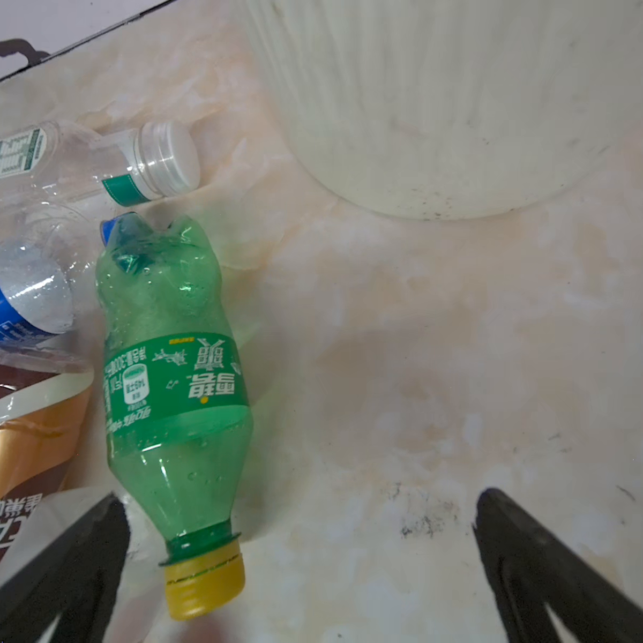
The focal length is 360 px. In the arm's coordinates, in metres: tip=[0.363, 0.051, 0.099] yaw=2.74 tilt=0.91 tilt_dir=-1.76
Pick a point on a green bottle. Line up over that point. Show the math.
Green bottle: pixel (177, 409)
Going straight down, the gripper lands at: (342, 494)
Offset right in the image ≈ -0.058 m
Offset up in the image ≈ 0.031 m
Image right, in the arm's axes = (cos(yaw), sin(yaw)) = (cos(2.74), sin(2.74)) = (-0.920, 0.391)
Image up, in the arm's axes = (-sin(yaw), cos(yaw)) = (-0.391, -0.920)
Move = offset right × image right + offset up × image up = -0.058 × (-0.920, 0.391) + 0.031 × (-0.391, -0.920) = (0.041, -0.051) m
Target = tip + move = (0.363, 0.051) + (0.041, -0.051) = (0.404, 0.000) m
Length of the move = √(0.041² + (-0.051)²) = 0.065 m
Lined up to begin with (within 0.02 m)? 0.065 ≥ 0.02, so no
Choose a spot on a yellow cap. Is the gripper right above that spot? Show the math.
Yellow cap: pixel (206, 579)
Going straight down, the gripper lands at: (342, 494)
Offset right in the image ≈ -0.049 m
Offset up in the image ≈ -0.026 m
Image right, in the arm's axes = (cos(yaw), sin(yaw)) = (cos(2.74), sin(2.74)) = (-0.920, 0.391)
Image up, in the arm's axes = (-sin(yaw), cos(yaw)) = (-0.391, -0.920)
Move = offset right × image right + offset up × image up = -0.049 × (-0.920, 0.391) + (-0.026) × (-0.391, -0.920) = (0.055, 0.005) m
Target = tip + move = (0.363, 0.051) + (0.055, 0.005) = (0.418, 0.056) m
Length of the move = √(0.055² + 0.005²) = 0.055 m
Lined up (within 0.02 m)? 0.055 ≥ 0.02, so no
